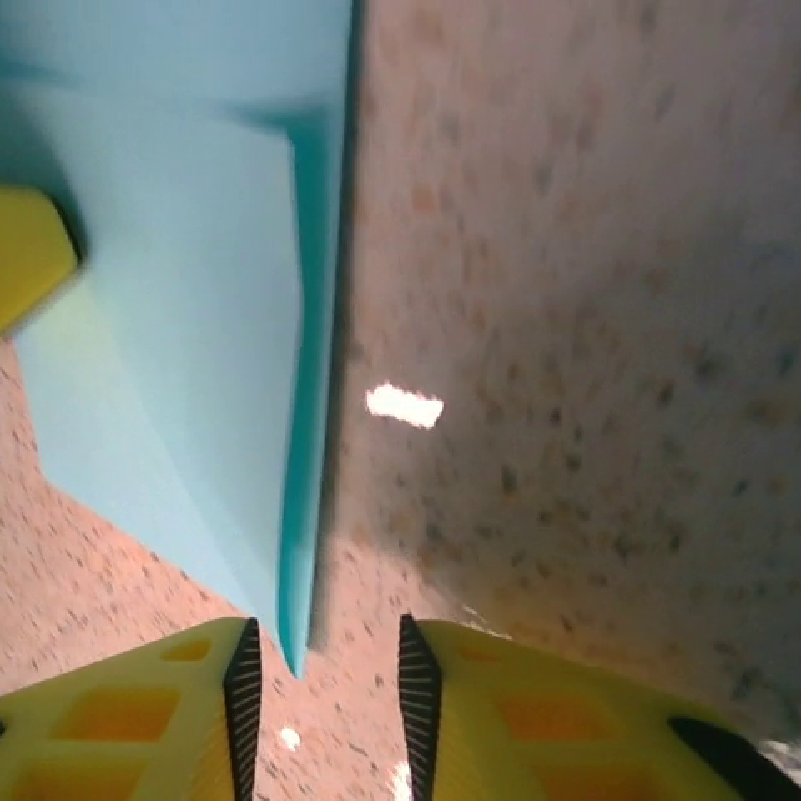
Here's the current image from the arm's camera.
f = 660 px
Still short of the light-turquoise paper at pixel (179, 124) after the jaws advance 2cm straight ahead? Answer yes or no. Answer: yes
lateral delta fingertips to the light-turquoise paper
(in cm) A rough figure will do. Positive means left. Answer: +2
